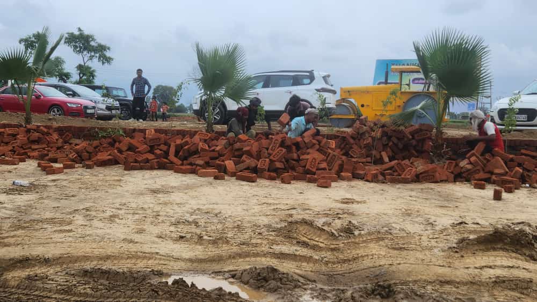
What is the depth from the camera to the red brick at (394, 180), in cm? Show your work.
Edge pixels: (385, 179), (402, 179)
Physical size across the line of sight ~ 26.4 cm
Size in the image = 402 - 385 = 17 px
Focal length ~ 440 px
Depth = focal length * physical size / size in the image = 440 * 26.4 / 17 = 683.3 cm
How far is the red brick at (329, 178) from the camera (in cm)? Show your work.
Edge pixels: (319, 178), (337, 178)
Physical size across the line of sight ~ 29.1 cm
Size in the image = 337 - 319 = 18 px
Depth = focal length * physical size / size in the image = 440 * 29.1 / 18 = 711.3 cm
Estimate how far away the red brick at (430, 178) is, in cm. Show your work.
Edge pixels: (419, 177), (439, 177)
Physical size across the line of sight ~ 32.5 cm
Size in the image = 439 - 419 = 20 px
Depth = focal length * physical size / size in the image = 440 * 32.5 / 20 = 715.0 cm
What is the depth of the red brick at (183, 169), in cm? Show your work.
Edge pixels: (173, 169), (193, 169)
Physical size across the line of sight ~ 34.5 cm
Size in the image = 193 - 173 = 20 px
Depth = focal length * physical size / size in the image = 440 * 34.5 / 20 = 759.0 cm
